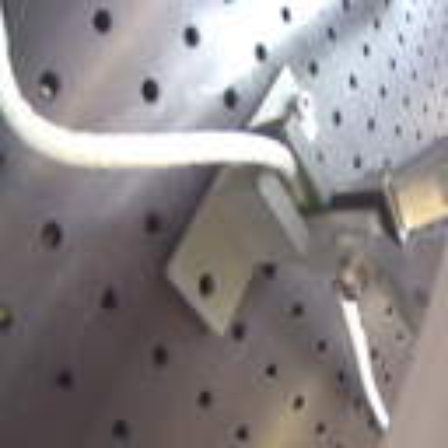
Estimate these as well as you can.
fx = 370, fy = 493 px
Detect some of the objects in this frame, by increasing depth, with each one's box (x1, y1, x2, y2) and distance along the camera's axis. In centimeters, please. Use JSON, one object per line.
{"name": "white rope", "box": [0, 7, 298, 186], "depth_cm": 7.8}
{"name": "gray metal bracket", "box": [164, 66, 332, 336], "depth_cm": 12.8}
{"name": "white rope", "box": [340, 298, 388, 430], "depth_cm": 16.6}

